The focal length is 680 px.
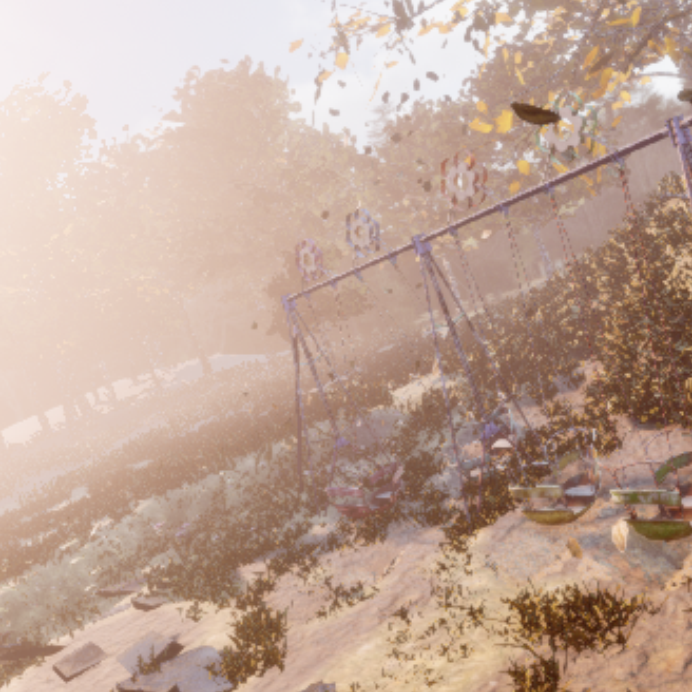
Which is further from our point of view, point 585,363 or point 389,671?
point 585,363

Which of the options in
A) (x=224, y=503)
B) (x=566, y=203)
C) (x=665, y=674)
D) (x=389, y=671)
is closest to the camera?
(x=665, y=674)

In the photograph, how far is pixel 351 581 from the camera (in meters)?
14.6

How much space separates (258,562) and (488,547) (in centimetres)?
678

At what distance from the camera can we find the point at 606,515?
44.2ft

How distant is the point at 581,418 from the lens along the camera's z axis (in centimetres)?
1832

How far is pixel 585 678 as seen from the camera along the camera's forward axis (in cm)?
845

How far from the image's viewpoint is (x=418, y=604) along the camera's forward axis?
39.3 ft

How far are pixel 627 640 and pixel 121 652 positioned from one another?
10.8 meters

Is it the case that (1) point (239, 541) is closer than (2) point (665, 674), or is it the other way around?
(2) point (665, 674)

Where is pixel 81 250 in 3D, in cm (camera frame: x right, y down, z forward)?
(-2542, -933, 6521)

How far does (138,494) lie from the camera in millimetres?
27854

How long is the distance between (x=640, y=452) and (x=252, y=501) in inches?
547

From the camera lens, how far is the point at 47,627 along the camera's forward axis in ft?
57.9

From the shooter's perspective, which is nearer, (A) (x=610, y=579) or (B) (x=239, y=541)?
(A) (x=610, y=579)

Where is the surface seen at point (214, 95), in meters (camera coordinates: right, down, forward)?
(-11.49, -21.98, 58.47)

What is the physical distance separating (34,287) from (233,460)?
53.8 m

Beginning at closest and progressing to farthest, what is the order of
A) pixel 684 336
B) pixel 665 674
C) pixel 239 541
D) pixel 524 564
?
pixel 665 674 → pixel 524 564 → pixel 684 336 → pixel 239 541

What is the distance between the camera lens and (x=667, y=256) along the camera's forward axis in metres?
19.5

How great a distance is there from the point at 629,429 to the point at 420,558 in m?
6.31

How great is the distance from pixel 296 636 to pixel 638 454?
8.38 m

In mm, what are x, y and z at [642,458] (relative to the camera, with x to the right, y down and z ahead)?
(6538, 2463, 14851)

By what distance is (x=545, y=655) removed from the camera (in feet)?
30.2
